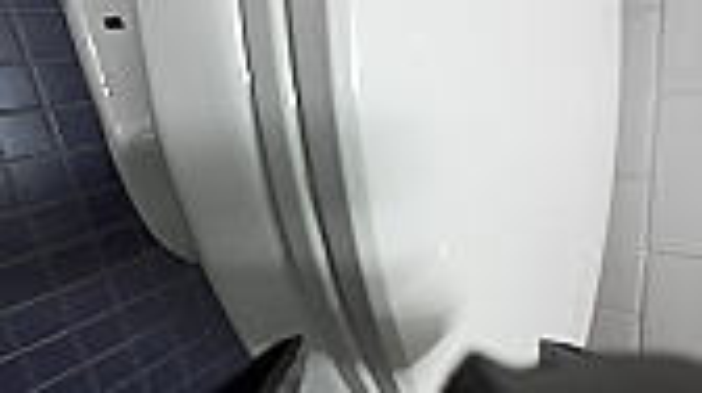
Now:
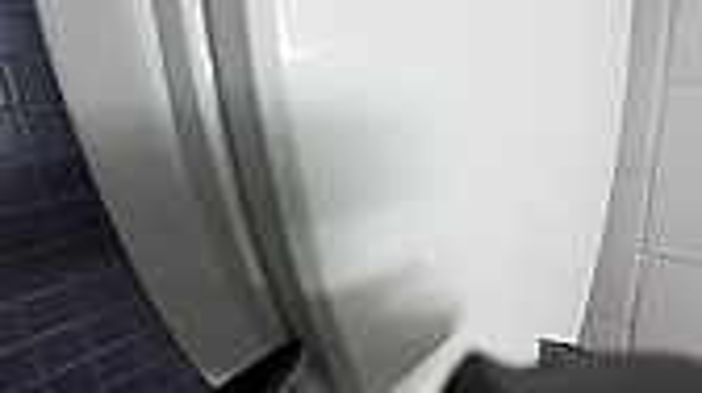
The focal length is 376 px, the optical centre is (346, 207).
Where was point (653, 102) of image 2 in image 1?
[645, 113]
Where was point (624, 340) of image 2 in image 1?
[636, 331]
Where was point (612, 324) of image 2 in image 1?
[621, 315]
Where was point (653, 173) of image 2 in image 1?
[653, 177]
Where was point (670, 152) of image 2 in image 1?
[663, 158]
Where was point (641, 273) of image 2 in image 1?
[645, 269]
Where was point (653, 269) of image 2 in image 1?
[658, 264]
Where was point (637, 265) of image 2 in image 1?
[640, 261]
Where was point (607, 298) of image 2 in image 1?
[615, 292]
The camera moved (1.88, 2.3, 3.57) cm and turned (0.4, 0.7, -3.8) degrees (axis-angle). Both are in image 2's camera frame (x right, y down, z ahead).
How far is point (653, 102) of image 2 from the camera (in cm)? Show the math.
Match in image 1: (645, 113)
Lens distortion: small
With the camera's turn undone = (645, 113) rotated by (-0.4, -0.7, 3.8) degrees = (643, 136)
Shift in y = 136 - 102 = 34 px
Pixels from centre = 136 - 207 = -71 px
Depth = (focal length * move down - pixels from centre * move ahead) / shift = (376 * 2.3 - (-71) * 3.57) / 34 = (864.8 - (-253.47)) / 34 = 1118.27 / 34 = 32.9 cm
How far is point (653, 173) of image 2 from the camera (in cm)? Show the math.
Match in image 1: (653, 177)
Lens distortion: small
With the camera's turn undone = (653, 177) rotated by (-0.4, -0.7, 3.8) degrees = (647, 200)
Shift in y = 200 - 173 = 27 px
Pixels from centre = 200 - 207 = -7 px
Depth = (focal length * move down - pixels from centre * move ahead) / shift = (376 * 2.3 - (-7) * 3.57) / 27 = (864.8 - (-24.99)) / 27 = 889.79 / 27 = 33.0 cm
